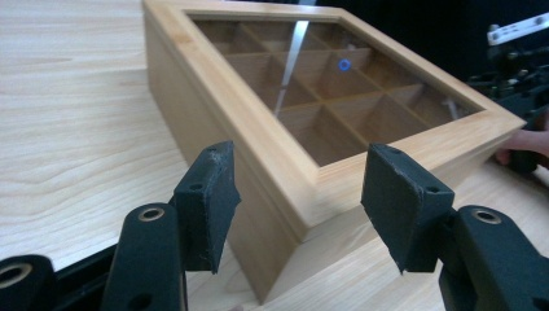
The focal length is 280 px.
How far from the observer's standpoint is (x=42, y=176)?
0.188 metres

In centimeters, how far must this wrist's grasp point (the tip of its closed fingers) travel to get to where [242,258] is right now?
8.3

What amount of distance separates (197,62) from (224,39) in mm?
98

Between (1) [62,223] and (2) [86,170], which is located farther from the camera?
(2) [86,170]

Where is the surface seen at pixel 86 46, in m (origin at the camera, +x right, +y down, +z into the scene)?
(-0.210, -0.122, 0.310)

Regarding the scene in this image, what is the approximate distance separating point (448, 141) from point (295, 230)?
4.54 inches

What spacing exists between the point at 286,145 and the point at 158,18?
0.145 meters

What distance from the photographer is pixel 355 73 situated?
0.253 meters

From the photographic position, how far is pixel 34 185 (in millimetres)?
182

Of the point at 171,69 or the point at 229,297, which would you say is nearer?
the point at 229,297

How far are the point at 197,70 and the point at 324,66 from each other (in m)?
0.148

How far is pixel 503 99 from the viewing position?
278 millimetres

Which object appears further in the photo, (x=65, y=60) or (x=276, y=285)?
(x=65, y=60)

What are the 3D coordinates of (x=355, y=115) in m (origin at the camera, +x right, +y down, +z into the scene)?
(0.066, -0.032, 0.229)

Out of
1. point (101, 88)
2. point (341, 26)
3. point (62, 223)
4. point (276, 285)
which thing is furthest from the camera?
point (341, 26)

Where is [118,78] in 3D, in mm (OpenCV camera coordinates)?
(-158, -78, 283)

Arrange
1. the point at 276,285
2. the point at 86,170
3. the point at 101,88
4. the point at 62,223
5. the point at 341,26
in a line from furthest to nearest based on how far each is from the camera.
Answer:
the point at 341,26, the point at 101,88, the point at 86,170, the point at 62,223, the point at 276,285

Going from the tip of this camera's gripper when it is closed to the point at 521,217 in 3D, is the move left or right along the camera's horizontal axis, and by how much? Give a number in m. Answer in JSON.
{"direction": "right", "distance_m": 0.230}

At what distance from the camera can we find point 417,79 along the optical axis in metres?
0.246

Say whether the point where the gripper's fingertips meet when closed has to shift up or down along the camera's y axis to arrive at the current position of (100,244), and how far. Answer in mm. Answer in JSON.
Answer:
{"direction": "down", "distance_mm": 45}

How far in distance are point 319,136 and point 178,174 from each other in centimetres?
11.0

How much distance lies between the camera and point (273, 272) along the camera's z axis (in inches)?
5.49

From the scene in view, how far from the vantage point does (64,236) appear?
164 mm

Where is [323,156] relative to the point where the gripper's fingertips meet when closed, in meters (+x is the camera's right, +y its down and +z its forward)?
(0.026, -0.007, 0.092)

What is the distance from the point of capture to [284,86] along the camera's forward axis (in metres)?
0.224

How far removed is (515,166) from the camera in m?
0.320

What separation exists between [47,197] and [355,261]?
20.8 cm
